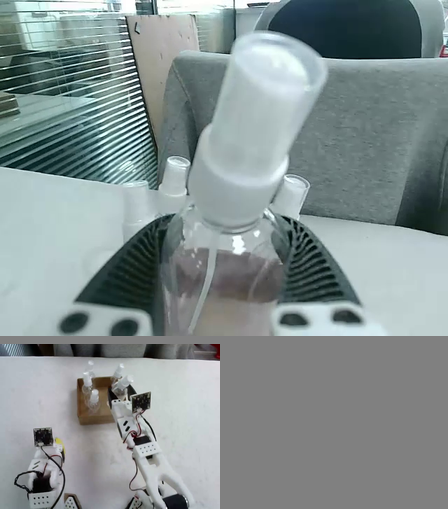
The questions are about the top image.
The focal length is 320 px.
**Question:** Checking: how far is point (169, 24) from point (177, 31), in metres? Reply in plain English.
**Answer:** About 0.041 m apart.

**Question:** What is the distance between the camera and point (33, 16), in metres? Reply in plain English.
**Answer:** It's about 0.872 m away.

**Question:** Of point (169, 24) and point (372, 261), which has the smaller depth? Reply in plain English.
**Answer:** Point (372, 261), I think.

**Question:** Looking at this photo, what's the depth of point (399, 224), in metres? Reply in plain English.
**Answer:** The camera is 0.423 m from point (399, 224).

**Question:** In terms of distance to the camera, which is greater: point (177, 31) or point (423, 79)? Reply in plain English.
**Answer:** Probably point (177, 31).

